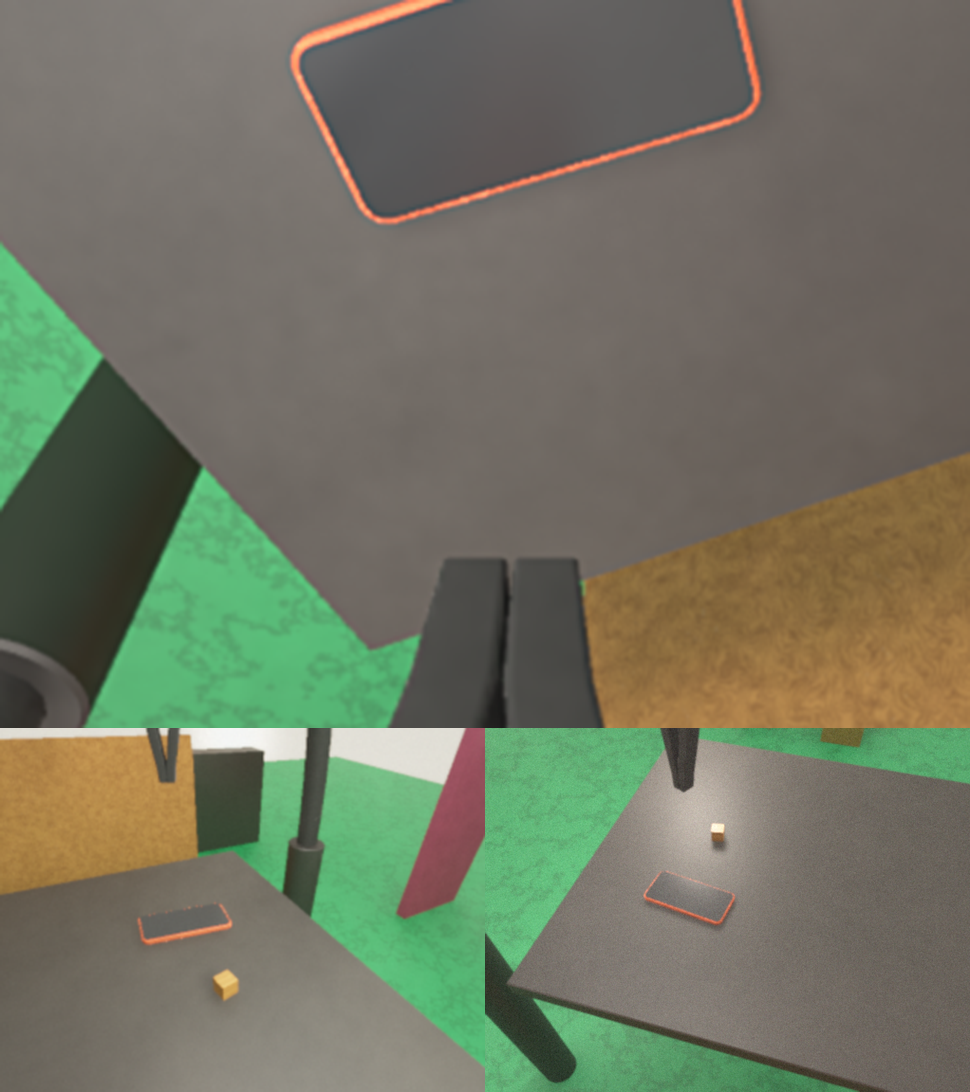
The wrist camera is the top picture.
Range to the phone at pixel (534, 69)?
~32.4 cm
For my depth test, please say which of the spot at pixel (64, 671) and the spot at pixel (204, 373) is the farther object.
the spot at pixel (64, 671)
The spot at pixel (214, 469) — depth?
~44.8 cm
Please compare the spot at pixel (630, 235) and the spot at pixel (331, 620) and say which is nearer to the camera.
the spot at pixel (630, 235)
